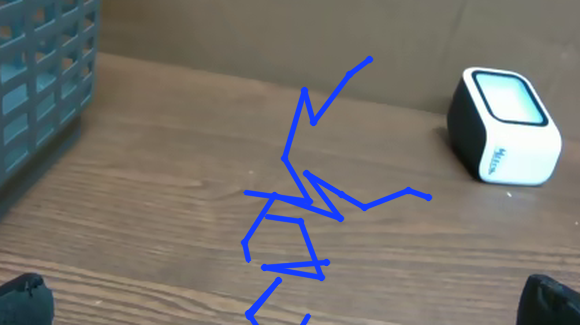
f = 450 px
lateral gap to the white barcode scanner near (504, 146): 23.3 centimetres to the right
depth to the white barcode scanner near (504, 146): 45.9 centimetres
